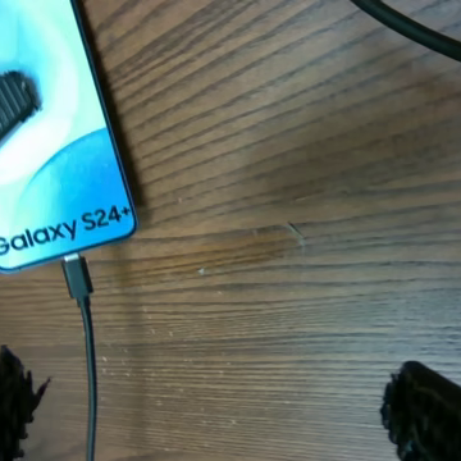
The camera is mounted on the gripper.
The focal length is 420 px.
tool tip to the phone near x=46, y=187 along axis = 13 centimeters
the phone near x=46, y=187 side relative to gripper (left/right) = Left
